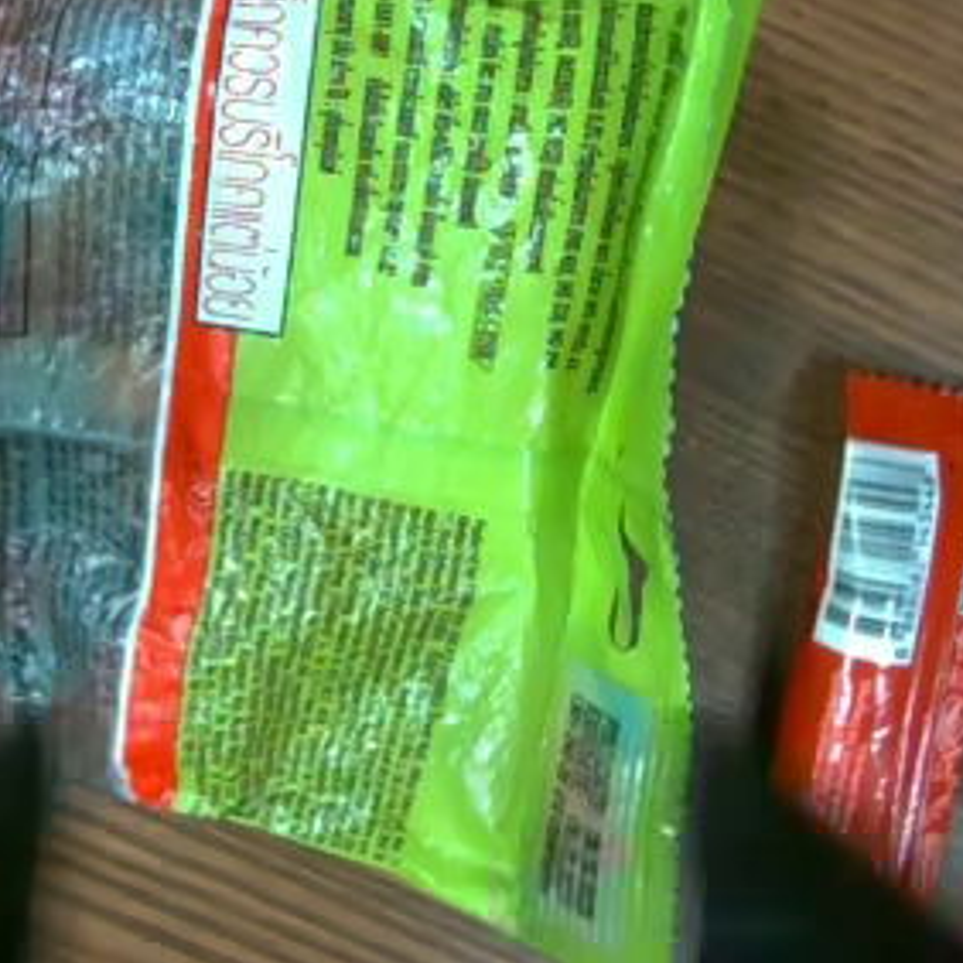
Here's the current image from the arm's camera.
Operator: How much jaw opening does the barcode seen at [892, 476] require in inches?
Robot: Approximately 0.6 in.
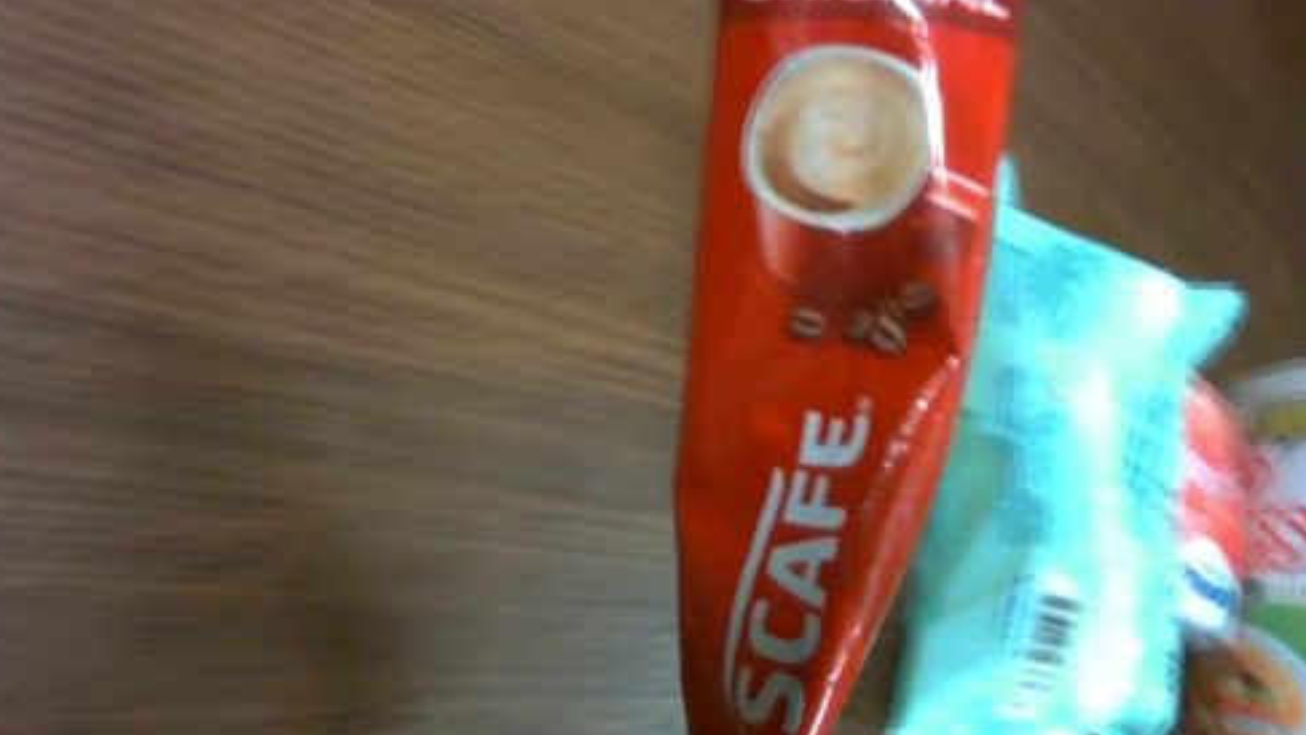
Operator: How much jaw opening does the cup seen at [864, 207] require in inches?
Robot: Approximately 0.7 in.
